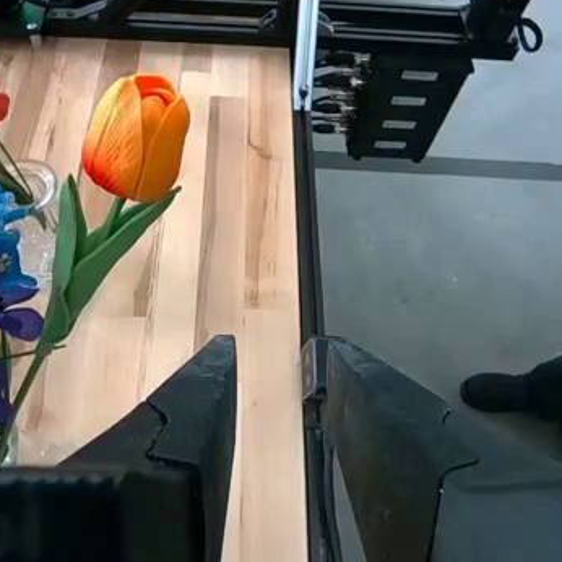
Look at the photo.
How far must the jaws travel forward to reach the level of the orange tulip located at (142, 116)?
8 centimetres.

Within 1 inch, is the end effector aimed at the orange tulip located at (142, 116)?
No

